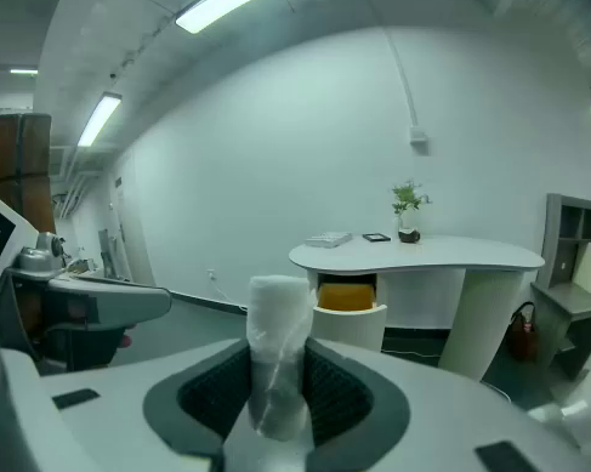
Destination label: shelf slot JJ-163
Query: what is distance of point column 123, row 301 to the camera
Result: 3.8 inches
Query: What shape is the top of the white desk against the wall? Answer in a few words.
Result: Curved with rounded ends
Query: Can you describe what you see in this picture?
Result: A wrist camera view of a room with white walls shows a curved white desk with a plant on it, a chair with a yellow-orange seat, a grey shelf unit at the right, and a pale cylindrical object in front of the gripper.
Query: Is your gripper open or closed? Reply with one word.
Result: Open
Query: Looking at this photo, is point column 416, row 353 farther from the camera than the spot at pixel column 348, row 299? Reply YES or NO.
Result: YES
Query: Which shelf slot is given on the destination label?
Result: The destination label gives shelf slot JJ-163.
